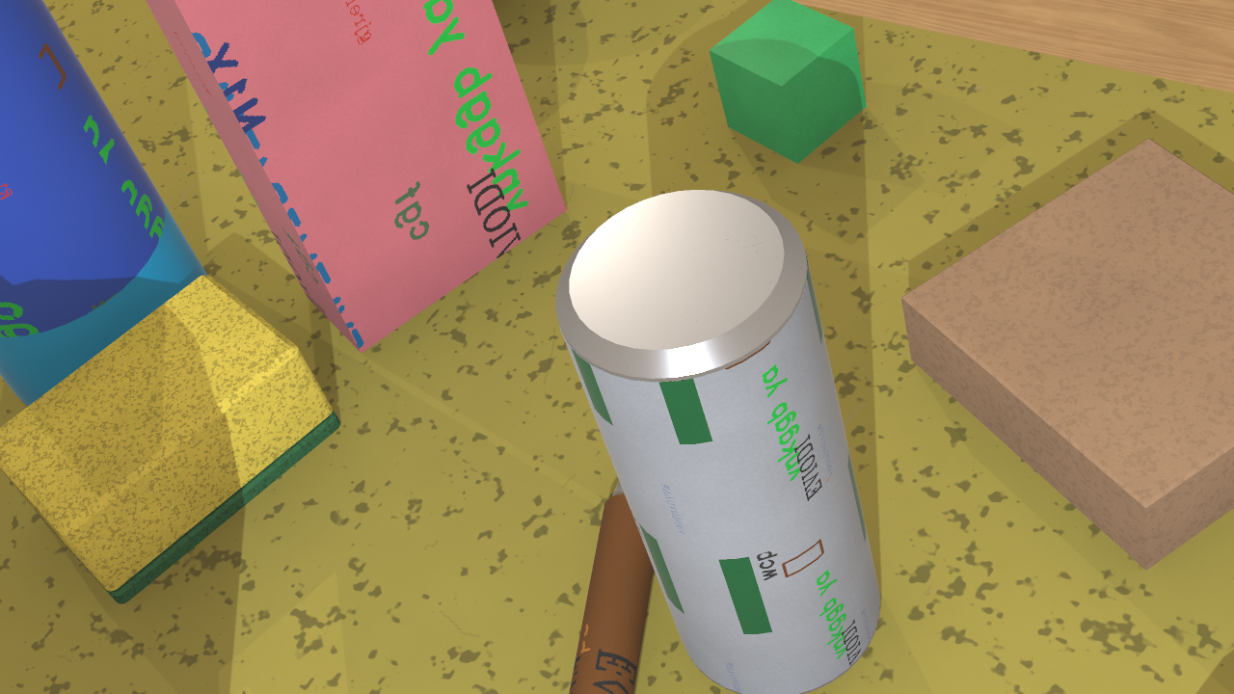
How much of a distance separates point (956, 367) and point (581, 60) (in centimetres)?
22.1

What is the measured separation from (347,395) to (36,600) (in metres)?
0.11

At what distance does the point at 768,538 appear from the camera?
0.37 metres

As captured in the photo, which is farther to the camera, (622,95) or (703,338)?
(622,95)

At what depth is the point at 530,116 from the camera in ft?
1.74

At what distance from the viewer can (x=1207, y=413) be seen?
0.41 m

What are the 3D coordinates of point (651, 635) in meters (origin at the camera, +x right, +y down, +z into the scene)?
(0.009, 0.077, 0.443)

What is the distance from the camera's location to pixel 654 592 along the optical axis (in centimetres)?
45.2

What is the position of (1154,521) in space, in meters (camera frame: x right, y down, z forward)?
(0.131, 0.043, 0.407)

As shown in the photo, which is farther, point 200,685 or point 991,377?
point 200,685

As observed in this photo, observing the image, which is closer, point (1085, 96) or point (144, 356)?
point (144, 356)

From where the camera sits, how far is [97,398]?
1.634ft

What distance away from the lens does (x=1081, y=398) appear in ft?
1.40

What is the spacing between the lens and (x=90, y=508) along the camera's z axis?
469 millimetres

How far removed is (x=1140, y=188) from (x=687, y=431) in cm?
19.6

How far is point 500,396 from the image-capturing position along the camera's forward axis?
0.51 m

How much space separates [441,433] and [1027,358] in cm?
17.8
